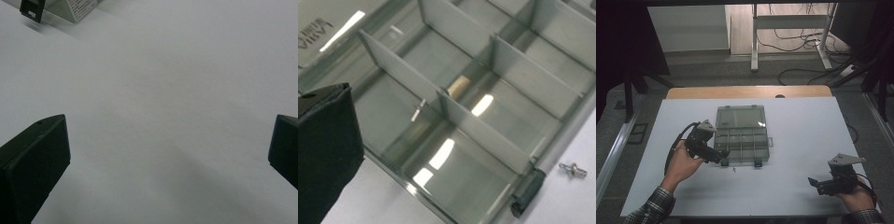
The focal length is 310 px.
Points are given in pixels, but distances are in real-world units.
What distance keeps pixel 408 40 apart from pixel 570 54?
0.397 ft

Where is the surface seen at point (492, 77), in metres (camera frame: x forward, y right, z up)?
(0.221, 0.033, 0.024)

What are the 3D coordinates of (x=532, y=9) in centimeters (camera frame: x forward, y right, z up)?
(21.3, 6.0, 7.2)

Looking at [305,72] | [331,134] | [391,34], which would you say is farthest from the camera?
[391,34]

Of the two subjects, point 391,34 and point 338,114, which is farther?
point 391,34

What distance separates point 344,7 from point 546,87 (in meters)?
0.161

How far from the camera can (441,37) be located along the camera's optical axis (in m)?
0.236

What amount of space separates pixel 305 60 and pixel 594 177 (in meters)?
0.200

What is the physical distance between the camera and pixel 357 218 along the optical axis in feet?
0.628

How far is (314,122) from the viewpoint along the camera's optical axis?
0.073m

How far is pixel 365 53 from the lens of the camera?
0.233 metres

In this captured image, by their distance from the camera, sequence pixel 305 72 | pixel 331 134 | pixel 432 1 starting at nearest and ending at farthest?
pixel 331 134 → pixel 305 72 → pixel 432 1

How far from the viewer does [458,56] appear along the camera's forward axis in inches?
9.04

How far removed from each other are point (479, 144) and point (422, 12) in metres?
0.103

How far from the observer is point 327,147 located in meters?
0.077

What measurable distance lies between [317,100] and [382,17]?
0.477 feet

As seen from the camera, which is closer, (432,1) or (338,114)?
(338,114)

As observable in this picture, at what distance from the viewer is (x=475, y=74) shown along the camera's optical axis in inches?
8.25

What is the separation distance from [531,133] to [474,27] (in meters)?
0.078

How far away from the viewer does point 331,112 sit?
0.258ft

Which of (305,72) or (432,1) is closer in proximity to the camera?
(305,72)

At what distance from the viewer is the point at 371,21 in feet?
0.669

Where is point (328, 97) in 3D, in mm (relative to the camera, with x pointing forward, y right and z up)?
(81, -28, 3)
